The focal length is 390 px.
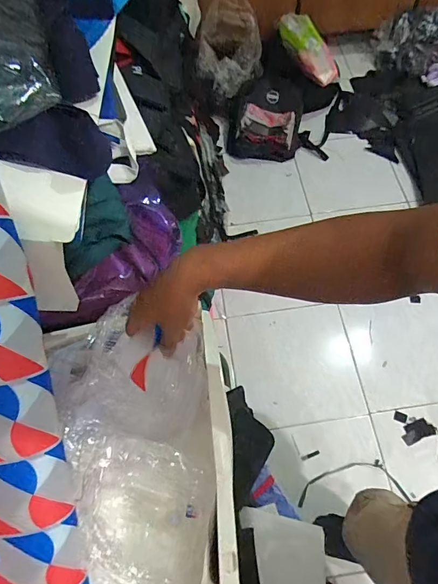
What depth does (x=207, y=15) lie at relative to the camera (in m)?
1.421

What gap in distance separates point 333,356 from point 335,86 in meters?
1.246

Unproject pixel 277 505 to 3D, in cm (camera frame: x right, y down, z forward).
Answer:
(10.9, 39.5, 70.6)

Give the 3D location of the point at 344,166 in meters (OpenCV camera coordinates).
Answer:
(0.552, -0.547, 1.735)

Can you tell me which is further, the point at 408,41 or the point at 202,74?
the point at 408,41

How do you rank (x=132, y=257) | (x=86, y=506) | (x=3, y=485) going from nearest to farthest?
1. (x=3, y=485)
2. (x=86, y=506)
3. (x=132, y=257)

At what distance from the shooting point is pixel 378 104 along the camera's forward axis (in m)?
1.808

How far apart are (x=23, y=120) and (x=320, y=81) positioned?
5.175 feet

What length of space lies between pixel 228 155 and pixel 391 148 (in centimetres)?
72.8

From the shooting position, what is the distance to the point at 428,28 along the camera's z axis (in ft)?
6.038

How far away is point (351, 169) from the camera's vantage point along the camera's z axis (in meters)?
1.731

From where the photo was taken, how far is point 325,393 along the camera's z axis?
124.8 cm

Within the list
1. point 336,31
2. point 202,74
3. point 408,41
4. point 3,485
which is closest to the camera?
point 3,485

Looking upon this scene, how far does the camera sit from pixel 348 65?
1989 mm

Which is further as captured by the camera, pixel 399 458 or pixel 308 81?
pixel 308 81

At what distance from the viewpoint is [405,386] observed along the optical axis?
1253 mm

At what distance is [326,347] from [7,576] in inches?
40.66

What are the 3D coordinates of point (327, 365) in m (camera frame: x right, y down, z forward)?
(0.356, 0.241, 1.262)

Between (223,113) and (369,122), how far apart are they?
2.222 feet

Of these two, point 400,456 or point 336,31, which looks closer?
point 400,456

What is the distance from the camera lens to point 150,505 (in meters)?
0.537

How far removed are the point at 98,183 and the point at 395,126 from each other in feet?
5.476

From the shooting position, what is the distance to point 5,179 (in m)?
0.445
